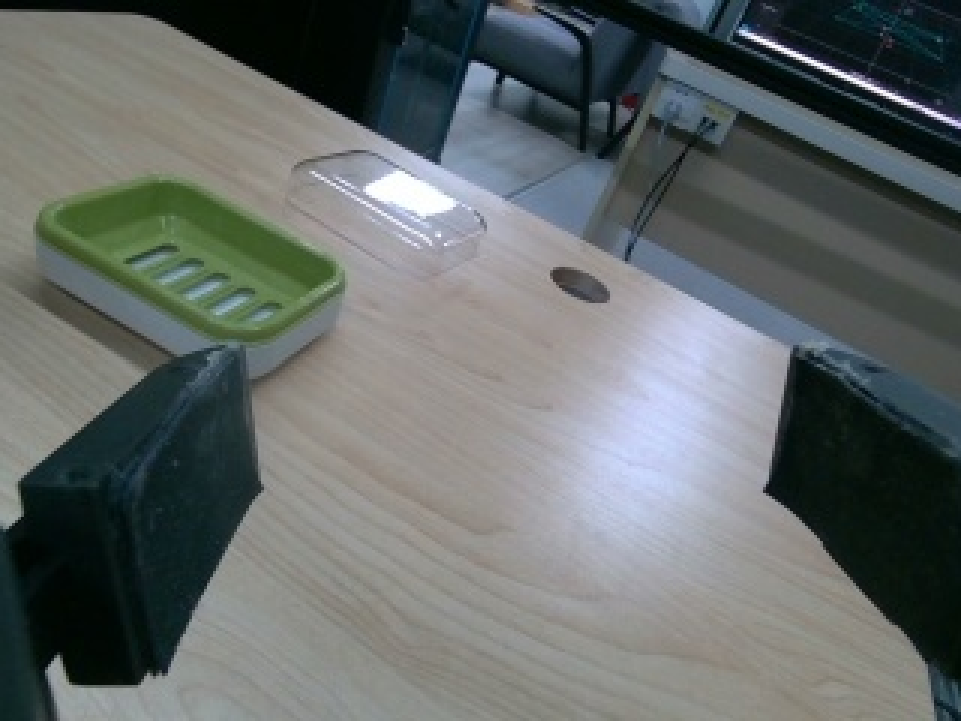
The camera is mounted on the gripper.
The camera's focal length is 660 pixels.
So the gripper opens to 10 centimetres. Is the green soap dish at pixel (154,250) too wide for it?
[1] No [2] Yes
2
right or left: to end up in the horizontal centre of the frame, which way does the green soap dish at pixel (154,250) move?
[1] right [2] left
1
